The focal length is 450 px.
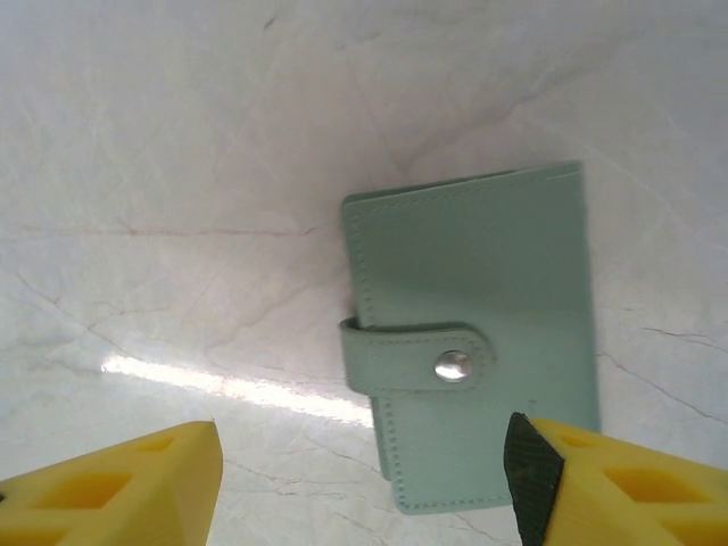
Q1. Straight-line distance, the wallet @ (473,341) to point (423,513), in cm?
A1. about 6.7 cm

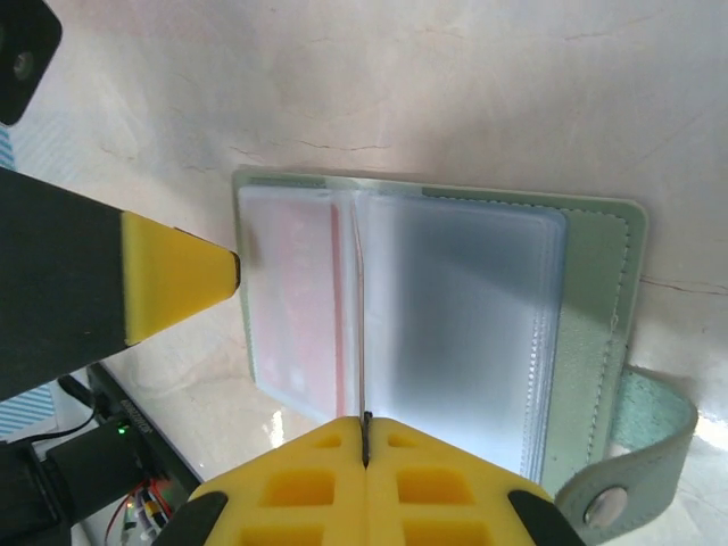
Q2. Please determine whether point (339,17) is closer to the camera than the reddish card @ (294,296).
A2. yes

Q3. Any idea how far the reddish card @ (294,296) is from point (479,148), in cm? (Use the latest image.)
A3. about 10.3 cm

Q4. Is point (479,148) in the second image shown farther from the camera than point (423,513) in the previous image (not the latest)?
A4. no

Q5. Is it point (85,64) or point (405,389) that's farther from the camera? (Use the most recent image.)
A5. point (85,64)

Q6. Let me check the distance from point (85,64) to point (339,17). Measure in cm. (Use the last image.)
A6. about 22.1 cm

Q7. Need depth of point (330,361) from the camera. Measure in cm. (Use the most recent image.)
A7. about 18.2 cm

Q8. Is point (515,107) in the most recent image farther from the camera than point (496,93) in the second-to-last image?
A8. no

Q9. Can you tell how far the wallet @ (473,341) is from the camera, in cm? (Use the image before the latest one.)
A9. about 13.7 cm

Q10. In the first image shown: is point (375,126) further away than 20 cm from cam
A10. no

